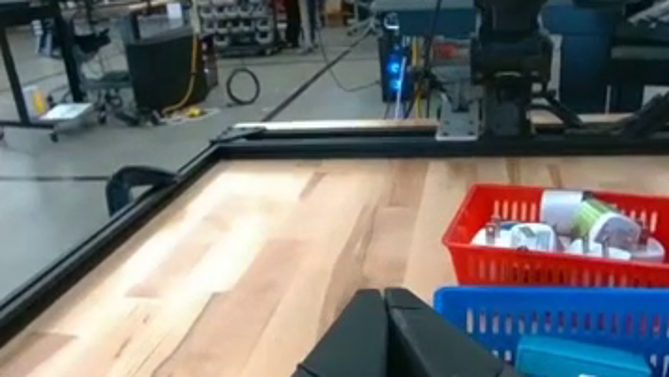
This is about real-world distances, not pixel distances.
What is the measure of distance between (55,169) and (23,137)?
2.959ft

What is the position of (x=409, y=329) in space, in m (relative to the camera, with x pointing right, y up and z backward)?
(0.011, -0.020, -0.086)

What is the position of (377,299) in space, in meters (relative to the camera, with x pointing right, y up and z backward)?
(0.007, -0.018, -0.100)

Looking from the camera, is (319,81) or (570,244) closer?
(570,244)

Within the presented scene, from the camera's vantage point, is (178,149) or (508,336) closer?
(508,336)

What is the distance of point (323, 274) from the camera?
0.486m

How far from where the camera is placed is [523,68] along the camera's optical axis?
26.90 inches

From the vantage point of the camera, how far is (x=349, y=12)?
17.008ft

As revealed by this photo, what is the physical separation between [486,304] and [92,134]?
13.546 feet

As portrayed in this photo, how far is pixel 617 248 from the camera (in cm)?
38.6

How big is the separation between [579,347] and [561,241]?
110 millimetres

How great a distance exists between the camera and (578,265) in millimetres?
362

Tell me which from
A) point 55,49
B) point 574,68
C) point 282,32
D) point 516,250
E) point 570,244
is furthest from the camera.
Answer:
point 282,32

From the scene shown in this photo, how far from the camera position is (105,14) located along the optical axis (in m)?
4.337

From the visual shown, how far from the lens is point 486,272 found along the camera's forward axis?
15.31 inches

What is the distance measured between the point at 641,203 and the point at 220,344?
31.7 cm

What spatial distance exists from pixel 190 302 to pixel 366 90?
364.3cm

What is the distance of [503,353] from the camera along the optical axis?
34.2 cm

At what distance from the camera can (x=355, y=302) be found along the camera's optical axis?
3.87 inches

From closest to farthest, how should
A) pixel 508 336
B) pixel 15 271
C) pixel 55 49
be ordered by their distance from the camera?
pixel 508 336, pixel 15 271, pixel 55 49

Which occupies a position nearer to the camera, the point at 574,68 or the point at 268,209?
the point at 268,209

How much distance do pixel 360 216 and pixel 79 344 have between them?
27.7cm

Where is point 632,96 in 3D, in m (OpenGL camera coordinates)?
(0.472, 0.145, -0.967)
